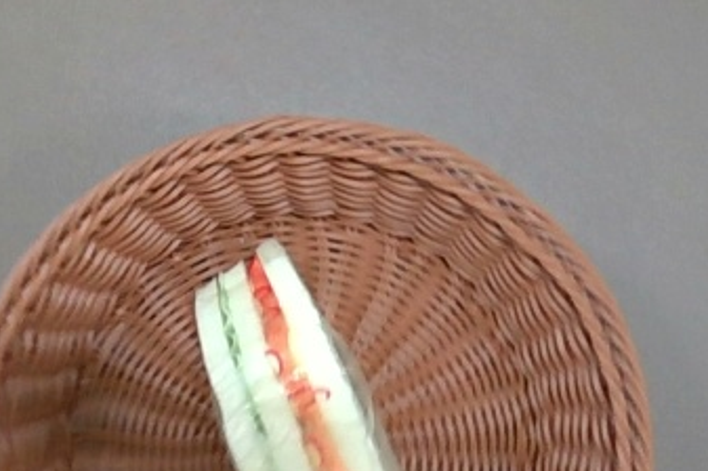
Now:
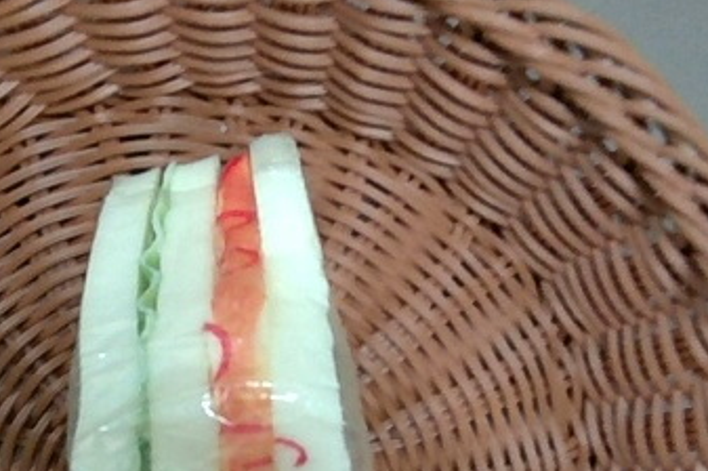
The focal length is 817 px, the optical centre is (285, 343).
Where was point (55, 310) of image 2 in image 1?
[189, 367]
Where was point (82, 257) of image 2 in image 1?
[194, 335]
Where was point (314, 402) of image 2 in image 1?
[327, 369]
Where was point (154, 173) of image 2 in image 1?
[214, 281]
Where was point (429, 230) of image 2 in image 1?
[371, 253]
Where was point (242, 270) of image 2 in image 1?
[274, 318]
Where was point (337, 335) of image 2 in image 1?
[330, 334]
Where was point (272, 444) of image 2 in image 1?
[313, 393]
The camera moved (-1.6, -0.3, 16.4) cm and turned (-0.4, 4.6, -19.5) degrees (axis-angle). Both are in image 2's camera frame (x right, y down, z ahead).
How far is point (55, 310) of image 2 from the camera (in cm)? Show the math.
Same point in image 1: (189, 367)
Lens distortion: small
With the camera's turn undone = (189, 367) rotated by (0.4, -4.6, 19.5) degrees = (121, 317)
Shift in x = 121 - 55 = 66 px
Pixels from centre = 121 - 285 = -164 px
Depth = (focal length · move right - pixels from centre · move ahead) / shift = (817 · (-1.6) - (-164) · 16.4) / 66 = (-1307.2 - (-2689.6)) / 66 = 1382.4 / 66 = 20.9 cm
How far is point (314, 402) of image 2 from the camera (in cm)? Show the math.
Same point in image 1: (327, 369)
Lens distortion: small
With the camera's turn undone = (327, 369) rotated by (0.4, -4.6, 19.5) degrees = (253, 365)
Shift in x = 253 - 314 = -61 px
Pixels from centre = 253 - 285 = -32 px
Depth = (focal length · move right - pixels from centre · move ahead) / shift = (817 · (-1.6) - (-32) · 16.4) / (-61) = (-1307.2 - (-524.8)) / (-61) = -782.4 / (-61) = 12.8 cm
